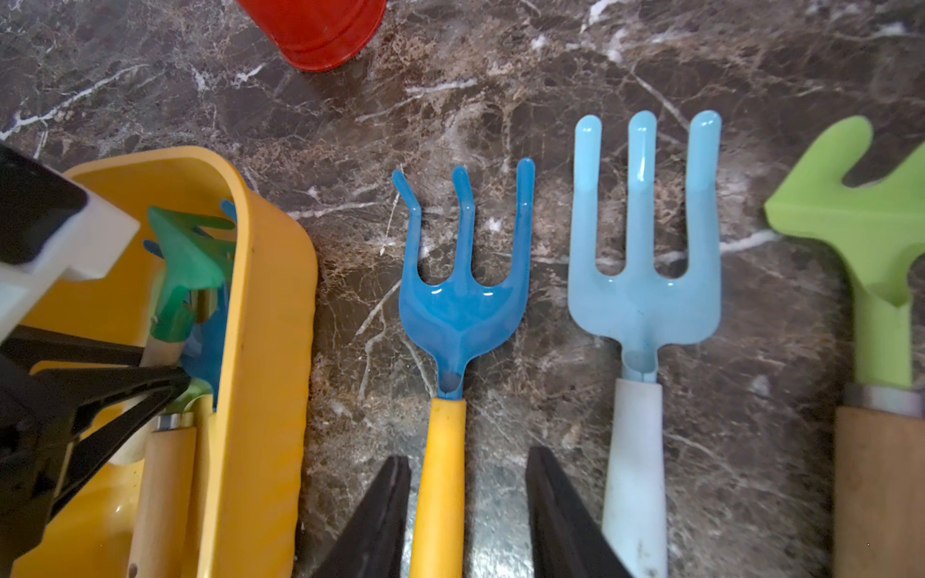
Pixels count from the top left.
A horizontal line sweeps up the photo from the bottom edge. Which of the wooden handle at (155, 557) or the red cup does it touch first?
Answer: The wooden handle
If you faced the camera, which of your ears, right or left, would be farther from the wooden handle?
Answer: Left
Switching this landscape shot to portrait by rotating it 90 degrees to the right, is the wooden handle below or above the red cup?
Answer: Above
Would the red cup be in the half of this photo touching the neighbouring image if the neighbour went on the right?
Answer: No
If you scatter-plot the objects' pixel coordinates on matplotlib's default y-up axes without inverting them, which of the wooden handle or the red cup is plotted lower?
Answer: The red cup
